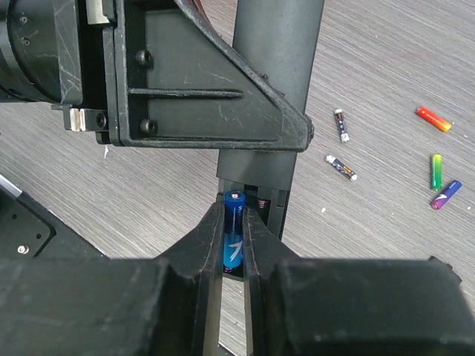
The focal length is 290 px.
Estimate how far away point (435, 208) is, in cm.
33.9
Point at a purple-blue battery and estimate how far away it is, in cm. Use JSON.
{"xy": [450, 189], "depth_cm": 33.7}
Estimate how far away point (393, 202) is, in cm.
34.4
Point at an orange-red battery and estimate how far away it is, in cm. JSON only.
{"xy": [426, 114], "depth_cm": 35.8}
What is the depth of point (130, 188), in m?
0.35
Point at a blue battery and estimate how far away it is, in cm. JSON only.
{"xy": [234, 198], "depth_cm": 13.8}
